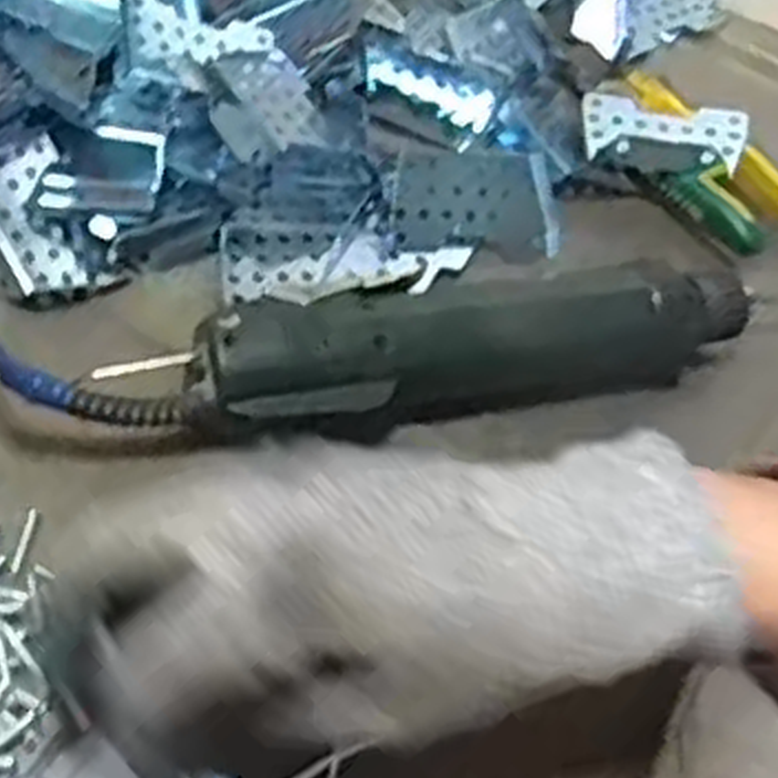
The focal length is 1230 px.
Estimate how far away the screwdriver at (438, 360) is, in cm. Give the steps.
Opposite edges: (193, 384), (748, 322)
Real size across the line of sight ≈ 20.5 cm
Size in the image = √((748 − 193)² + (384 − 322)²) = 558 px
Depth = focal length × real size / size in the image = 1230 × 20.5 / 558 = 45.2 cm
